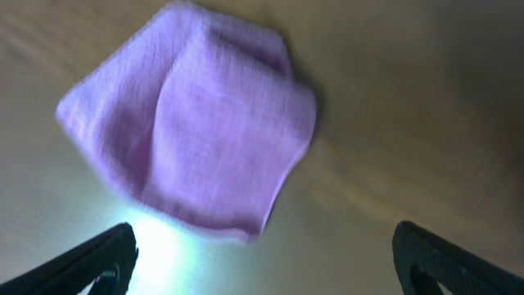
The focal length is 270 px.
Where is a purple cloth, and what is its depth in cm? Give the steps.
Position in the image: (186, 119)
Edge pixels: (105, 62), (293, 165)
Span in pixels = √((293 - 105)² + (165 - 62)²) = 214 px
Physical span ≈ 18.6 cm
Depth = focal length · physical span / span in pixels = 270 · 18.6 / 214 = 23.5 cm
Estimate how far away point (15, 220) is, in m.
0.267
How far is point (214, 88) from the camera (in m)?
0.219
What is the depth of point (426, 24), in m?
0.238
